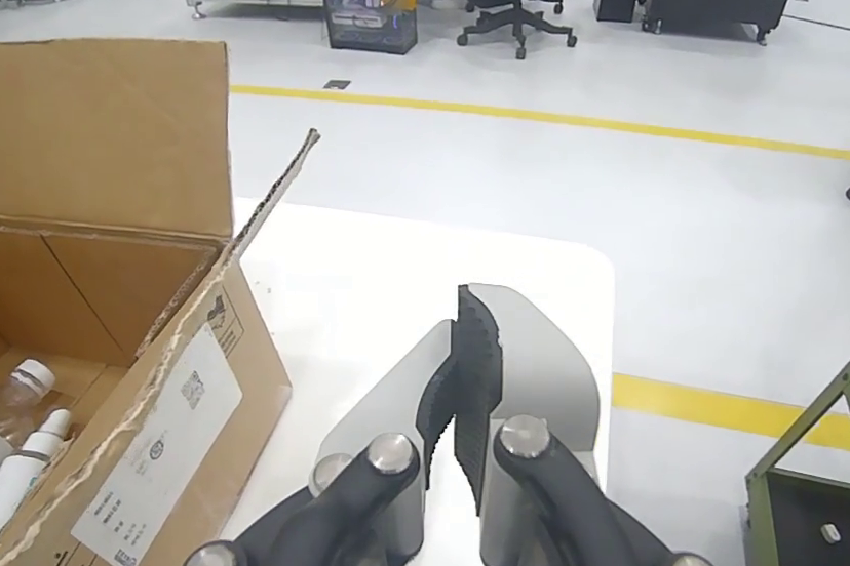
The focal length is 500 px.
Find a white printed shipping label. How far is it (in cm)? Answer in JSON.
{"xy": [197, 400], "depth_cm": 30.7}
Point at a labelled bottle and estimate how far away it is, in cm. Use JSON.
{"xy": [18, 472], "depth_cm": 34.4}
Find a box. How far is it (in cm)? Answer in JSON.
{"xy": [87, 246], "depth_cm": 34.2}
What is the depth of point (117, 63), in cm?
29.6
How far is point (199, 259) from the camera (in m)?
0.325
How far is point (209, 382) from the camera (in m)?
0.318
